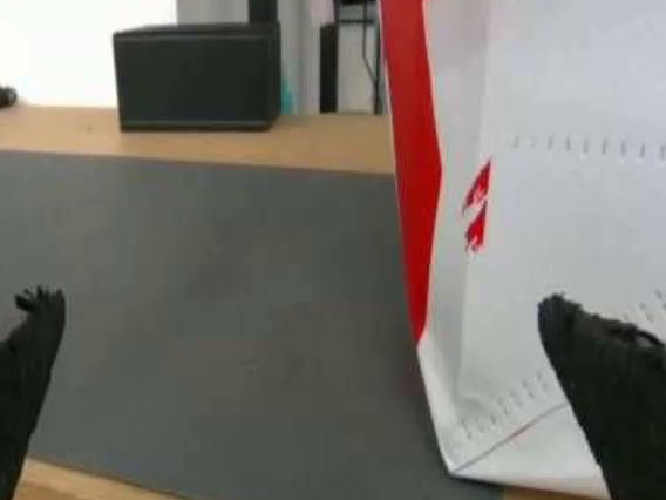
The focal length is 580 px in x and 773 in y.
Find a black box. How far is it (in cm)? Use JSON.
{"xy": [192, 74], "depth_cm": 73.4}
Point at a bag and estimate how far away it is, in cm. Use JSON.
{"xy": [603, 48], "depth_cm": 17.8}
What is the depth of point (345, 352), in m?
0.335
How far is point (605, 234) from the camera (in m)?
0.193
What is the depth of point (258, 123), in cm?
74.0
